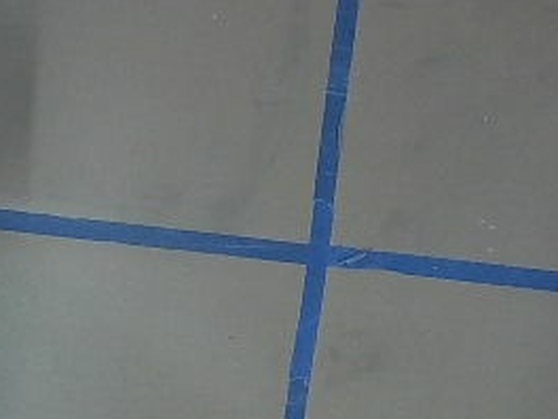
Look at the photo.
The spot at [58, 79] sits 45.8 centimeters from the camera.
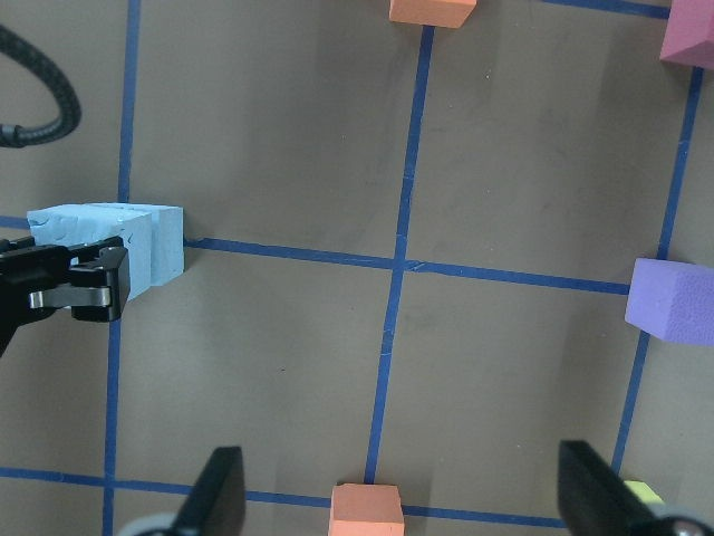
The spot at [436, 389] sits 48.4 centimeters from the camera.
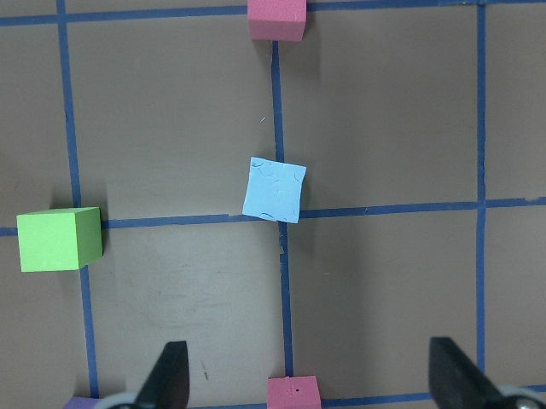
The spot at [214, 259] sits 47.3 centimeters from the camera.
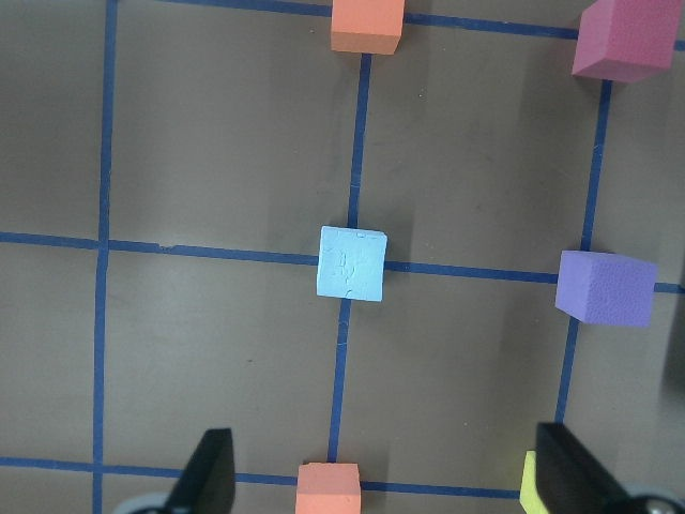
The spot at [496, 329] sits 51.4 centimeters from the camera.
